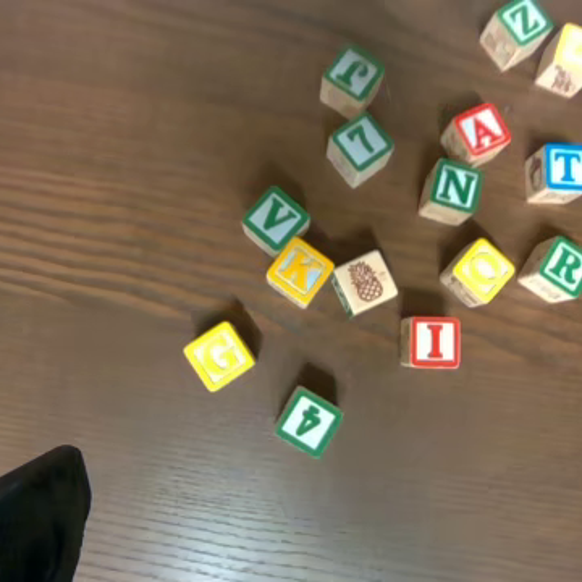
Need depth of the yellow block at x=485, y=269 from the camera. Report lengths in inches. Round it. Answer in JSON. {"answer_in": 13}
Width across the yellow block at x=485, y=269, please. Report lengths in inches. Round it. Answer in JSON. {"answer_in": 1}
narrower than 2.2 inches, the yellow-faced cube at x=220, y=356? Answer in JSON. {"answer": true}
